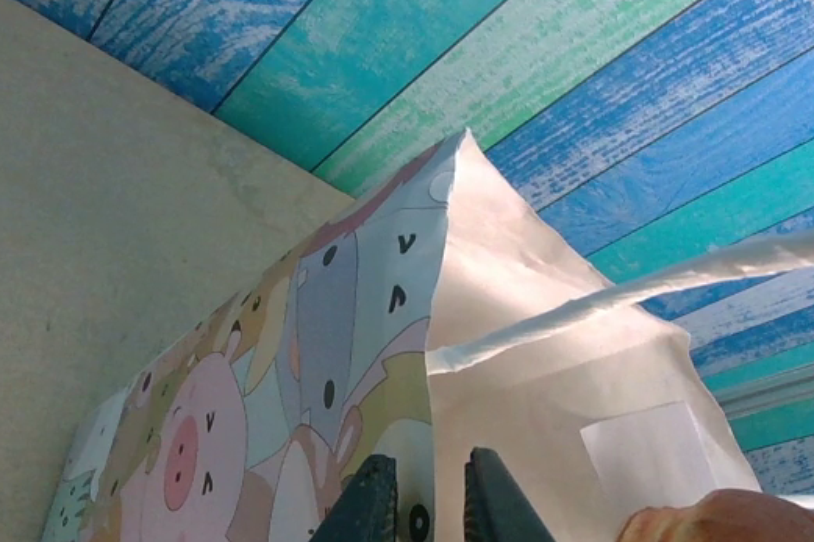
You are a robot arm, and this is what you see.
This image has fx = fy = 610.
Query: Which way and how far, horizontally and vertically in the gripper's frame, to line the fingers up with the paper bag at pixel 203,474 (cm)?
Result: left by 6.3 centimetres and down by 5.4 centimetres
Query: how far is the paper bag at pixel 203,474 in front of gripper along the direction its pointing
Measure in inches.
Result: ~2.1 inches
